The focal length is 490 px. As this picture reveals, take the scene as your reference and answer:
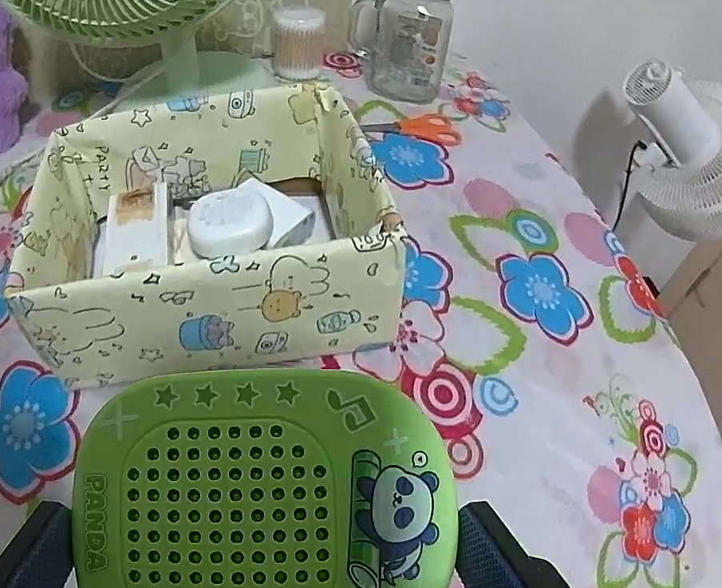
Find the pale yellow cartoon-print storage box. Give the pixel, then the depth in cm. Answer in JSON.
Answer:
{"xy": [206, 313], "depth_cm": 23.0}

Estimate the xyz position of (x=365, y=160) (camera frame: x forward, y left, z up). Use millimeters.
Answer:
(269, -5, 74)

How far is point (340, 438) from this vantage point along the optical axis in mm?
108

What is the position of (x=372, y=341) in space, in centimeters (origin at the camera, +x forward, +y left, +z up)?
(28.8, -0.7, -2.8)

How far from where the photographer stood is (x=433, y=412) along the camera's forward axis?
0.948ft

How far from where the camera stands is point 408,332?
0.321 m

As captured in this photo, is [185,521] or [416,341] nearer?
[185,521]

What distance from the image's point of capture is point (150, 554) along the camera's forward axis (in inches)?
3.54

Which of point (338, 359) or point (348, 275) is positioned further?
point (338, 359)

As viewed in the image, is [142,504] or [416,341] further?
[416,341]

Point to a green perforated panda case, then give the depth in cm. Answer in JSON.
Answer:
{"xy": [260, 521], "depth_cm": 9.7}

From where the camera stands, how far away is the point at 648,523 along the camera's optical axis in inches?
10.21

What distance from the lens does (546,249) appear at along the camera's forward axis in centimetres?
39.3

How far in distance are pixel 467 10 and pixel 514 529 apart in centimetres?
61.4

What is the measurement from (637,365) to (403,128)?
0.992 feet

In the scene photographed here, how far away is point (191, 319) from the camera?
0.758 ft

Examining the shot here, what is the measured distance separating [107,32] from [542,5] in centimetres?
57.8

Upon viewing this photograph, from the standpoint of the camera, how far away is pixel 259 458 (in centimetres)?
10.3

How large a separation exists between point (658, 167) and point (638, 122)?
21.5 cm

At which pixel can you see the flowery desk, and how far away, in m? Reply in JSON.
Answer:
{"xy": [547, 385], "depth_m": 0.312}
